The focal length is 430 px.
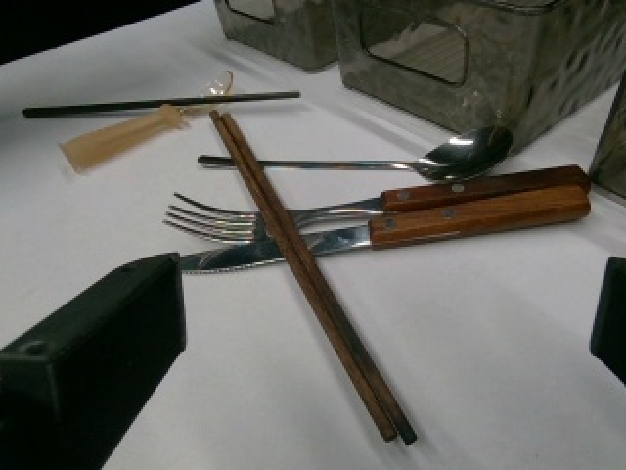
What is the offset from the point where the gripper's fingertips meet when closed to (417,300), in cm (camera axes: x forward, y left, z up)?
(5.9, -2.6, -1.8)

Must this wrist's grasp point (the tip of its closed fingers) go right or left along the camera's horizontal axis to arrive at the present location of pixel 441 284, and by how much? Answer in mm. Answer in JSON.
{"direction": "right", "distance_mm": 36}

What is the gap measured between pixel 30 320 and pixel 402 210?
18.0 centimetres

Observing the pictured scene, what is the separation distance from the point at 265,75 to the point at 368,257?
8.73 inches

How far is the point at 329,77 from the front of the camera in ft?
1.077

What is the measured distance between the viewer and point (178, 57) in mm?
410

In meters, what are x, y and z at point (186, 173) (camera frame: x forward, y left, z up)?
(0.267, 0.077, 0.038)

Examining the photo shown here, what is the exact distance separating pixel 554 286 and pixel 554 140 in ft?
0.346

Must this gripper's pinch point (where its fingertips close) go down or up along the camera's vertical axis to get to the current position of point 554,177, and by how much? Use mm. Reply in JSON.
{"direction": "up", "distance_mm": 36}

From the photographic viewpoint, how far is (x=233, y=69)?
37.0 centimetres

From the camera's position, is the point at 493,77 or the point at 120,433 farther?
the point at 493,77

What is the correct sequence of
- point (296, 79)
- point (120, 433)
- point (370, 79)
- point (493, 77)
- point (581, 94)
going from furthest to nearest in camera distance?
point (296, 79), point (370, 79), point (581, 94), point (493, 77), point (120, 433)

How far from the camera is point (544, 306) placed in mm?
157

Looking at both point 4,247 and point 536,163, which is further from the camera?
point 4,247

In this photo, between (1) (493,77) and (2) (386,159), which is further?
(2) (386,159)

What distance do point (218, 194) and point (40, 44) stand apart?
0.433 meters

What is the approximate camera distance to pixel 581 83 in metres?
0.227

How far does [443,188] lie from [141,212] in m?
0.166

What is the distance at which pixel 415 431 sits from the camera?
0.135m

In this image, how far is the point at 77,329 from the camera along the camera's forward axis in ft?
0.218

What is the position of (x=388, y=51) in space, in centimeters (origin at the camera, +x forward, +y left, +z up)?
(25.5, -4.6, 11.1)

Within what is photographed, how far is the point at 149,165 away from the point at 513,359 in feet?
0.787

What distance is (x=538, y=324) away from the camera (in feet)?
0.500

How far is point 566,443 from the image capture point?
124 millimetres

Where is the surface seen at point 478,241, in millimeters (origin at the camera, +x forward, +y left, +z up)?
(186, -74, -3)

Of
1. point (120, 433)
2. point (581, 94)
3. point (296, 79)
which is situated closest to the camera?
point (120, 433)

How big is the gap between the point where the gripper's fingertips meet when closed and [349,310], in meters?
0.066
